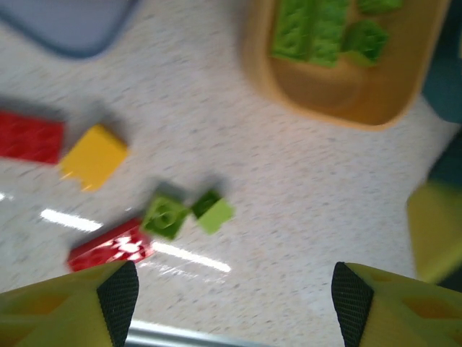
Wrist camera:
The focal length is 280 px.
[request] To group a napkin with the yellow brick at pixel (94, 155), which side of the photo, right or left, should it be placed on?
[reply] left
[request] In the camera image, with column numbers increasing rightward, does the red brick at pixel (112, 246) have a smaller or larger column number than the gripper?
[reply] smaller
